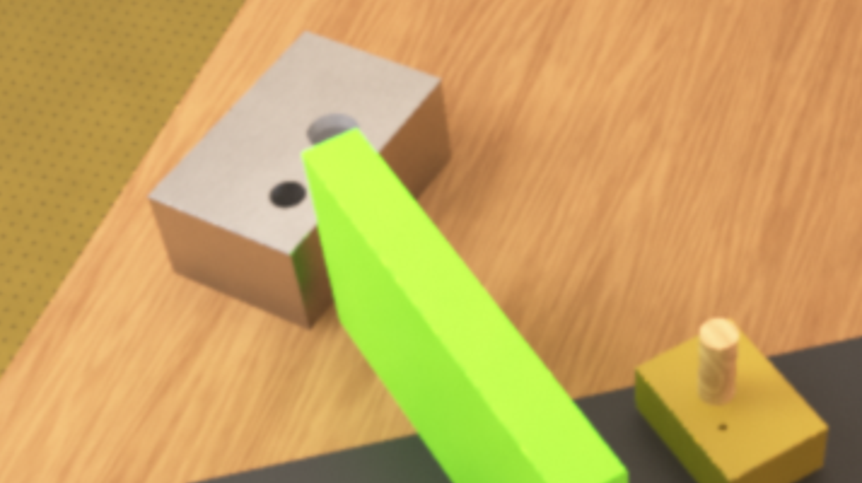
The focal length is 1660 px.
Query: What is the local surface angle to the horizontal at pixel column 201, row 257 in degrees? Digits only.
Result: 90
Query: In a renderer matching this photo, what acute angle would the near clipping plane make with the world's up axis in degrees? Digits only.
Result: 47
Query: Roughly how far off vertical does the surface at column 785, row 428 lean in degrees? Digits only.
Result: 90
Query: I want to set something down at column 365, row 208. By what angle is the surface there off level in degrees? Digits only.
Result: 1
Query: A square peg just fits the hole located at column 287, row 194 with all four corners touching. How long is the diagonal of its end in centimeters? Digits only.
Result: 2
